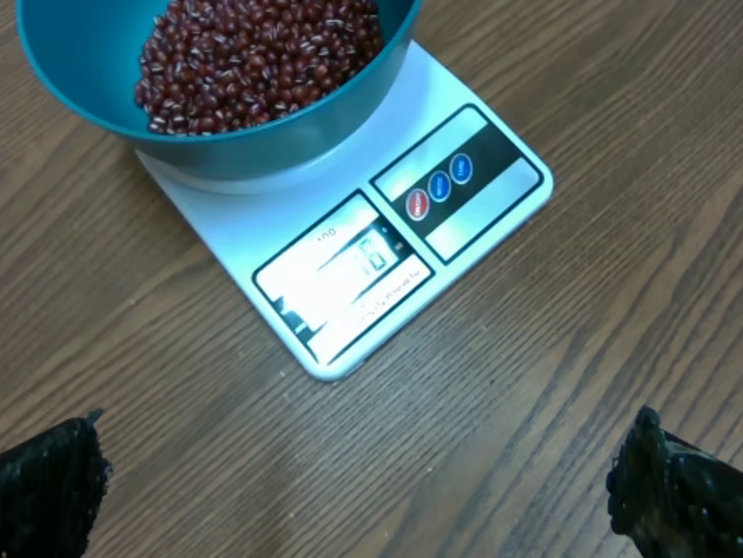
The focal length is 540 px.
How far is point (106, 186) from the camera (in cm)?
29.9
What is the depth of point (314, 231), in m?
0.259
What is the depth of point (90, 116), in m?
0.189
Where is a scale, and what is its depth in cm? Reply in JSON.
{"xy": [343, 238], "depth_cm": 25.7}
